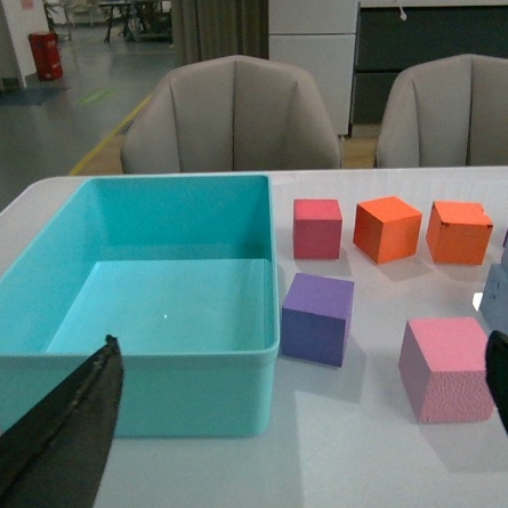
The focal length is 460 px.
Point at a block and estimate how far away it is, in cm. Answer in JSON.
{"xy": [444, 348], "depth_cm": 35.9}
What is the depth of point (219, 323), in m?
0.493
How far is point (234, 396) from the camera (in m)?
0.332
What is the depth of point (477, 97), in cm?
103.4
